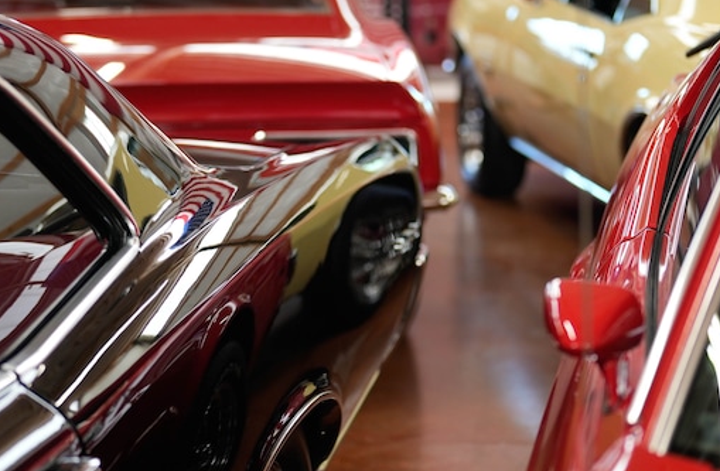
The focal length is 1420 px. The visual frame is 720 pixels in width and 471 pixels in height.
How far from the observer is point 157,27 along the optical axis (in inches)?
173

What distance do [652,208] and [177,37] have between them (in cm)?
218

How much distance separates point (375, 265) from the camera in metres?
2.83

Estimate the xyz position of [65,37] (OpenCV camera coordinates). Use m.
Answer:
(-0.89, -0.60, 4.25)

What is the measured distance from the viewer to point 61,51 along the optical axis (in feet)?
7.09

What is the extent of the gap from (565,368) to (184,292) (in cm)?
67

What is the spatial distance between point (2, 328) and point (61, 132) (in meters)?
0.34

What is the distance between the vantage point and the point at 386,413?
13.2 feet

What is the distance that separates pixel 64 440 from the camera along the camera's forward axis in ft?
5.39

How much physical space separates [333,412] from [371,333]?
1.06 feet

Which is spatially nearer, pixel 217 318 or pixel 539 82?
pixel 217 318

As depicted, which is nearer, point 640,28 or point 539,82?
point 640,28

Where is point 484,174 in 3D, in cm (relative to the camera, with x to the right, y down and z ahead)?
(57, -28, 654)

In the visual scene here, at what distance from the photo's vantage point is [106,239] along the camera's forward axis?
2029 mm

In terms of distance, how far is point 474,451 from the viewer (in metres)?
3.75

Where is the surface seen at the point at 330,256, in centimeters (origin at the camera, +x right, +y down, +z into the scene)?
(-5, 4, 261)

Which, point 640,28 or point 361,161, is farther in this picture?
point 640,28

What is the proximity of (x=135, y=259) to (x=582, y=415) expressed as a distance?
662 mm

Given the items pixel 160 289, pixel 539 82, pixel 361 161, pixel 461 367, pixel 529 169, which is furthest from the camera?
pixel 529 169

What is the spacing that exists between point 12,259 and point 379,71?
2282mm

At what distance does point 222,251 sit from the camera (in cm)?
219

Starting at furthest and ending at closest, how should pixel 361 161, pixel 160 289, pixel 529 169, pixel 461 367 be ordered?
pixel 529 169 → pixel 461 367 → pixel 361 161 → pixel 160 289

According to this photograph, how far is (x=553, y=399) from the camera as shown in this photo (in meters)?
2.25
